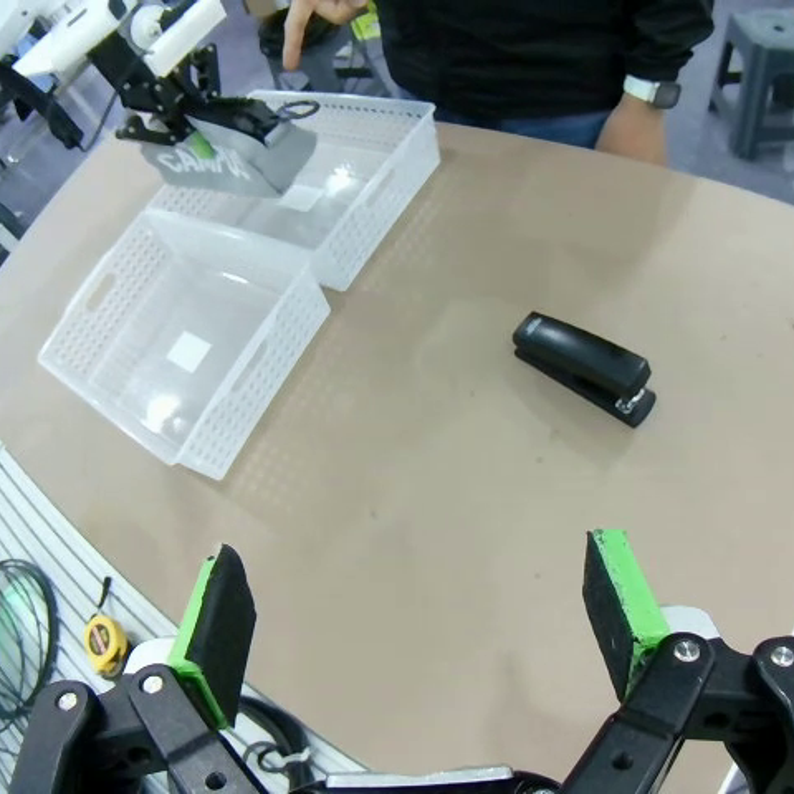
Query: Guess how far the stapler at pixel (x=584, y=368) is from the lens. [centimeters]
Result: 42.8 centimeters
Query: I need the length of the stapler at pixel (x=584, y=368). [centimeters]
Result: 11.9 centimeters
